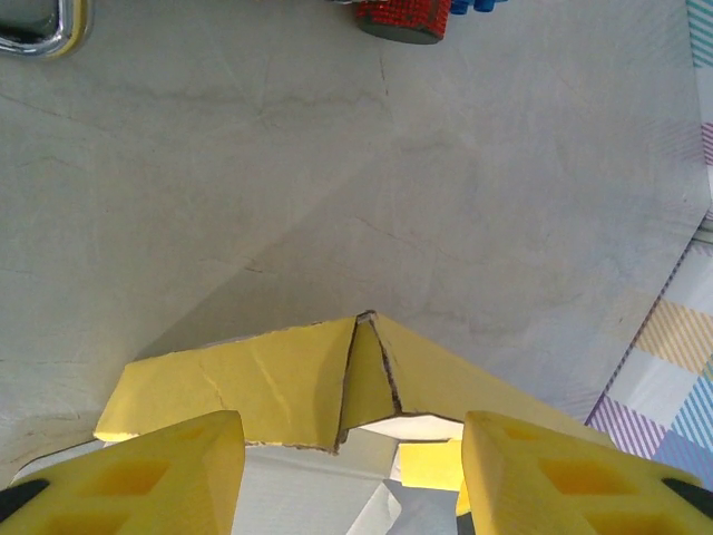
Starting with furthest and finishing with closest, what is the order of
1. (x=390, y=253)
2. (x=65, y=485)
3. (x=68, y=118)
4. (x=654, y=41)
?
(x=654, y=41) → (x=390, y=253) → (x=68, y=118) → (x=65, y=485)

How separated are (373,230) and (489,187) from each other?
0.101 m

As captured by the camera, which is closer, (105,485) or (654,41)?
(105,485)

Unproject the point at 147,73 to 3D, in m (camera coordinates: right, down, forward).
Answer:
(-0.072, -0.070, 0.154)

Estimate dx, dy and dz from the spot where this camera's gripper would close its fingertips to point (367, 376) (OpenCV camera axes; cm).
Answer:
(0.3, -0.9, 1.5)

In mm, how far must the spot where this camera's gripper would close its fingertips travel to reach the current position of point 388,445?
245

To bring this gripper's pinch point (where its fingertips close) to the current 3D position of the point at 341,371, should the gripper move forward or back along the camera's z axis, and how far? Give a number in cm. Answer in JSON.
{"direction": "forward", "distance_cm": 1.9}

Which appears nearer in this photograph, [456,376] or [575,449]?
[575,449]

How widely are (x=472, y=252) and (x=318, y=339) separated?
8.37 inches

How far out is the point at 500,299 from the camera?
356mm

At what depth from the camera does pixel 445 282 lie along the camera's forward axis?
30.2 centimetres

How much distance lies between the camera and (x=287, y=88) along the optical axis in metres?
0.187

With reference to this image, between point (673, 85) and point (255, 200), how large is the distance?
43.8 cm

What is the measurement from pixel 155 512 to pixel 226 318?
0.508ft

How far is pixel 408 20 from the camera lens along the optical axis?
17.1 cm

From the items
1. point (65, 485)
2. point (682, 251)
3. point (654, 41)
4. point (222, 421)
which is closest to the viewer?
point (65, 485)

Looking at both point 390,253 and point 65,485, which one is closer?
point 65,485

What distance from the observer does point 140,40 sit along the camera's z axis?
0.491 feet

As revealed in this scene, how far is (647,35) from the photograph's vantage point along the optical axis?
1.158ft

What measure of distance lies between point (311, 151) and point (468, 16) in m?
0.119

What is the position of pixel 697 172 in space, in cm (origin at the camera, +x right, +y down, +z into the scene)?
(43.4, -12.1, 54.1)

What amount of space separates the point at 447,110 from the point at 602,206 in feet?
0.808

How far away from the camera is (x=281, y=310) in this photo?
0.226 m

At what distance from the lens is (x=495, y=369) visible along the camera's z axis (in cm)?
39.1

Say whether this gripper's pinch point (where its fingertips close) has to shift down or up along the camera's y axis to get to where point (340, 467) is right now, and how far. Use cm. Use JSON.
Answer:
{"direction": "down", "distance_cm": 10.0}

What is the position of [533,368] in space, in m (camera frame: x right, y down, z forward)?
(0.185, 0.101, 0.441)

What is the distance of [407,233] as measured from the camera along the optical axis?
0.263 m
